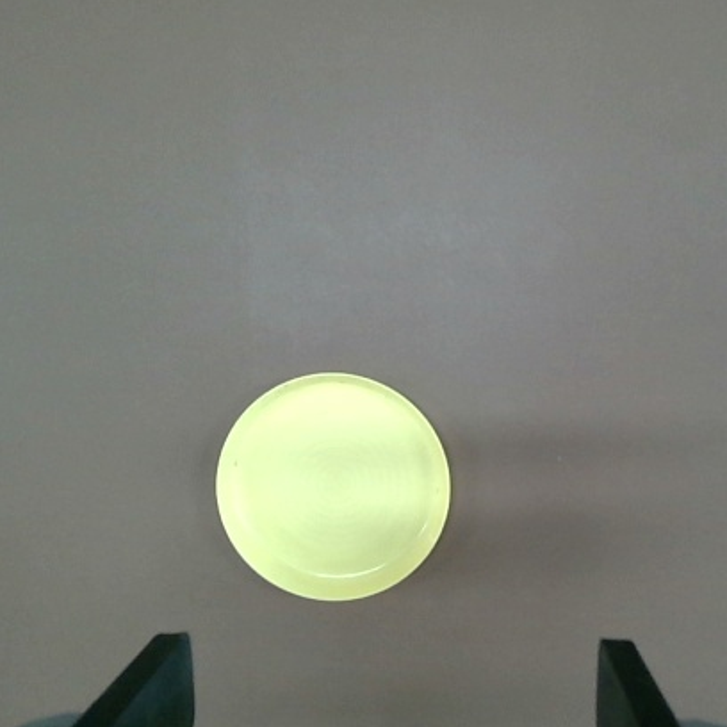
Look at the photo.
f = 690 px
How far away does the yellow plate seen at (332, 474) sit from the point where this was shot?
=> ~0.562 m
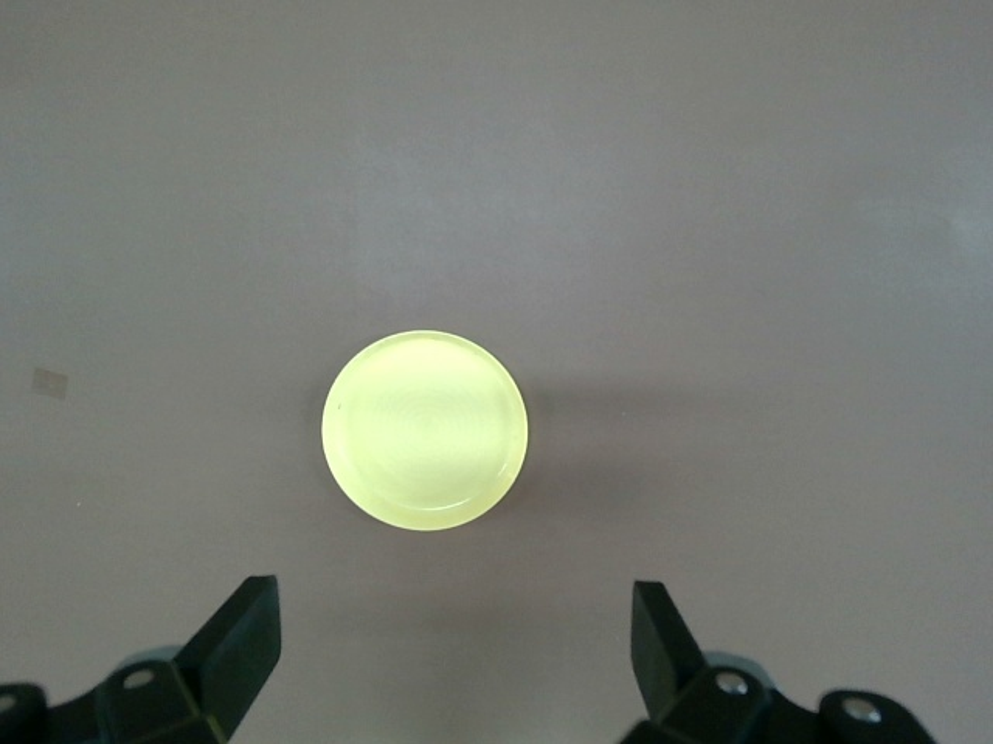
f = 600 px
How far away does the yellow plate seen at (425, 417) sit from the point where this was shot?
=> ~0.555 m
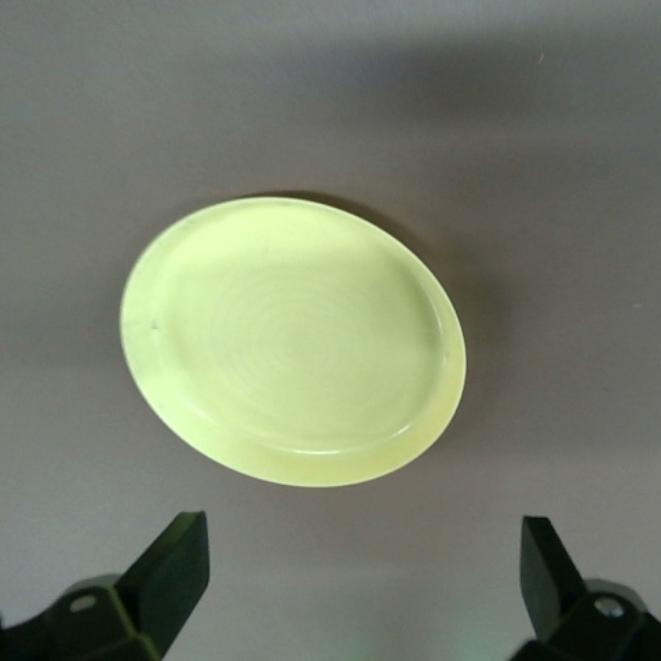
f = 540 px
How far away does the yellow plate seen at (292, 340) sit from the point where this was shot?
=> ~0.302 m
